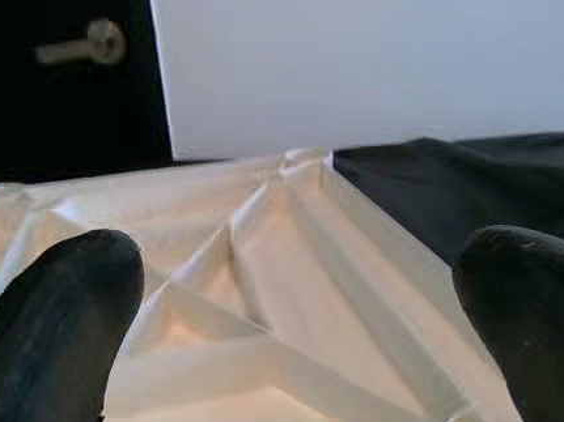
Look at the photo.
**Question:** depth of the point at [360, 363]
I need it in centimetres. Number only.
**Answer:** 27.1

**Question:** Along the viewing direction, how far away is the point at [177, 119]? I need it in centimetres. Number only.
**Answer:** 67.3

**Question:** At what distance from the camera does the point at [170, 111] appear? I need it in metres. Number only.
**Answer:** 0.670

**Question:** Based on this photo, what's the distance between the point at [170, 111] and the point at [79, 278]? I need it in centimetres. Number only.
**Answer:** 62.1

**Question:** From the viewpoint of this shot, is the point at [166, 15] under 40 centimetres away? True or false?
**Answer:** False

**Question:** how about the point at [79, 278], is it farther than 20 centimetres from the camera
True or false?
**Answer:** False

